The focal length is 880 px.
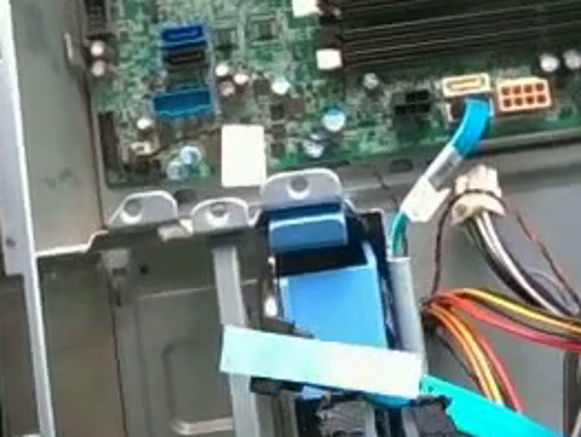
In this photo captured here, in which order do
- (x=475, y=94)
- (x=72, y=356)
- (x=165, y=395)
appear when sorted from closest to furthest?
(x=72, y=356)
(x=475, y=94)
(x=165, y=395)

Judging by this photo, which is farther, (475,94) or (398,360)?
(475,94)

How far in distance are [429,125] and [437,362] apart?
8.8 centimetres

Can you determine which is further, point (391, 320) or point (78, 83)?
point (78, 83)

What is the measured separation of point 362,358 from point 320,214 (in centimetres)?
3.3

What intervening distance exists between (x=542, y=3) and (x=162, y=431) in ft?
0.714

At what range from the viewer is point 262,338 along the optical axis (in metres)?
0.173

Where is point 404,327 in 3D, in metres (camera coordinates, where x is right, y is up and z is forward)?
(0.026, -0.024, 0.199)

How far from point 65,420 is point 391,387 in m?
0.135

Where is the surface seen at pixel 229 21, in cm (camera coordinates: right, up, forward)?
(-2.3, 7.6, 33.1)

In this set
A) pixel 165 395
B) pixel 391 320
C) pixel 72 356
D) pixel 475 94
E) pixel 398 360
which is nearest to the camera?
pixel 398 360

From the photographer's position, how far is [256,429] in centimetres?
19.5

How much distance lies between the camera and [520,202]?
1.111ft

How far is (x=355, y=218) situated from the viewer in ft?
0.627

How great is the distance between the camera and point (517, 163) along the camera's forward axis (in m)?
0.337

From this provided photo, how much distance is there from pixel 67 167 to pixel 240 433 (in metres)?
0.133

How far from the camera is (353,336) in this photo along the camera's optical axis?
0.190 meters

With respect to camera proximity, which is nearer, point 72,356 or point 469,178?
point 72,356

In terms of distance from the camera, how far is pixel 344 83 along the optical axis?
0.328 meters

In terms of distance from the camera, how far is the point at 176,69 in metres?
0.327

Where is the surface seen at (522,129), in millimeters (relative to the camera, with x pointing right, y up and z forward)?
(89, 34, 331)

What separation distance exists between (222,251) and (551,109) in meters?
0.181

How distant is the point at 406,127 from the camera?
1.073 ft
